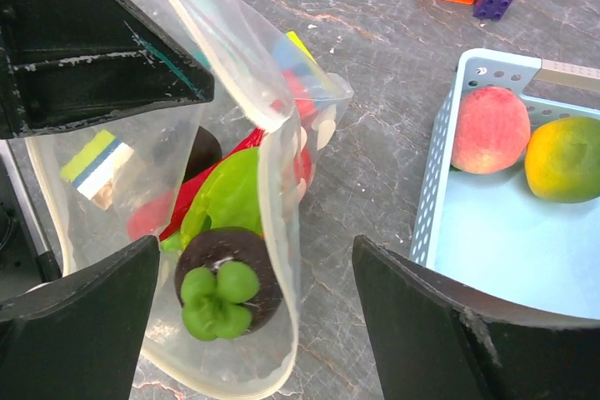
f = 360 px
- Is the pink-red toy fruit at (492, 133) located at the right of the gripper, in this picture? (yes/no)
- yes
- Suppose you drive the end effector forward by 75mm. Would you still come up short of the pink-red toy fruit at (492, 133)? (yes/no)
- yes
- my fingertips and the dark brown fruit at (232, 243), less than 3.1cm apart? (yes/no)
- no
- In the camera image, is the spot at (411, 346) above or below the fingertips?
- The spot at (411, 346) appears below the fingertips in the camera image.
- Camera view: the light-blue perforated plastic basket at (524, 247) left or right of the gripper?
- Right!
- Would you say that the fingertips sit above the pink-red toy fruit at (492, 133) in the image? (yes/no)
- No.
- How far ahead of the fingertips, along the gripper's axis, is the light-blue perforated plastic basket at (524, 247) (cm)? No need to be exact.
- Still 9cm.
